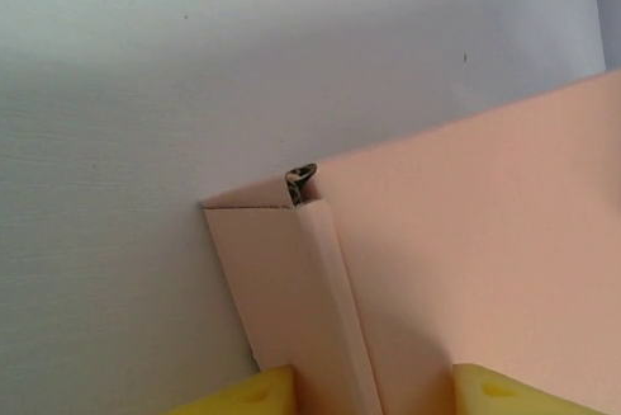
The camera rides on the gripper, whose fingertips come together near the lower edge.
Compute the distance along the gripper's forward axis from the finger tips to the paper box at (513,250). Around 3 centimeters
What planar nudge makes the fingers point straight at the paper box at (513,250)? Right: 3 centimeters / up: 2 centimeters
